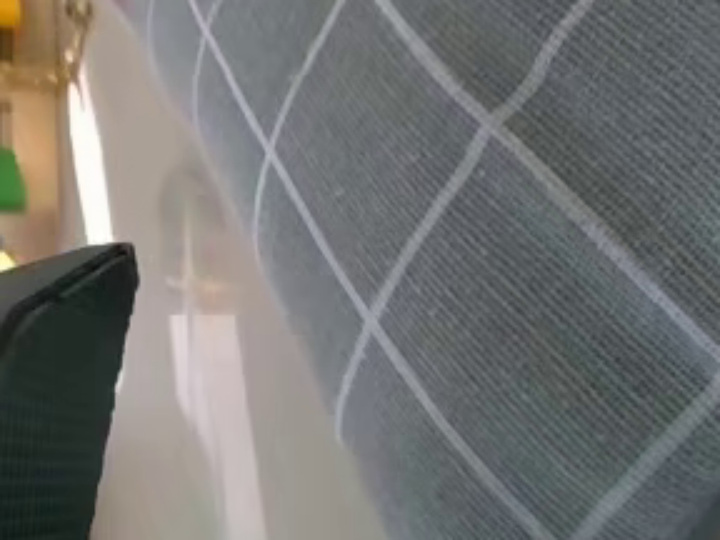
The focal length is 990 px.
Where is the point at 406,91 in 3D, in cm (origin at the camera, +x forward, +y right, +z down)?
(13.6, 0.6, -2.5)

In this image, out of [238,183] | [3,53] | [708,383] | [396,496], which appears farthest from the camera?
[3,53]

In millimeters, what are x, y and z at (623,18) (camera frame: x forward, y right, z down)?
(105, 29, -27)

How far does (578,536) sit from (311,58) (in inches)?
3.46

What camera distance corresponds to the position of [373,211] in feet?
0.465

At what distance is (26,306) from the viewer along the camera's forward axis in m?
0.079

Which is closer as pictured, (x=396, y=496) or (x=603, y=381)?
(x=603, y=381)

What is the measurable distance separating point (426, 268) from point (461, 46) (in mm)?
30

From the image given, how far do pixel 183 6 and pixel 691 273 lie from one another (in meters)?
0.143

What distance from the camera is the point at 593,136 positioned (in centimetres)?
10.8

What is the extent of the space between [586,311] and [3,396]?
0.062m

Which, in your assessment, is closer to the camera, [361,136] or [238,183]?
[361,136]

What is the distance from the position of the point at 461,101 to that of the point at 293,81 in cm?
4.9

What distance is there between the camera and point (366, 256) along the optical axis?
0.145 meters

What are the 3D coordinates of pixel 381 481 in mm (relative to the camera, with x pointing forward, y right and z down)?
(143, 3, 30)

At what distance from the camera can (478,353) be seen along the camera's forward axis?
0.402 ft

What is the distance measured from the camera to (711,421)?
96 mm

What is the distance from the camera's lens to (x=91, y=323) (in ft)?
0.291

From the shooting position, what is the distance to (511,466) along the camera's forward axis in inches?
4.62

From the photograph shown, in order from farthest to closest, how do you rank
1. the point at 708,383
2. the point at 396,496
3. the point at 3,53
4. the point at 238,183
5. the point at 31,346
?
the point at 3,53
the point at 238,183
the point at 396,496
the point at 708,383
the point at 31,346

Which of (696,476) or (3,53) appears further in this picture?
(3,53)

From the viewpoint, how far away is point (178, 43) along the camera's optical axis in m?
0.208

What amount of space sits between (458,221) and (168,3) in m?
0.116
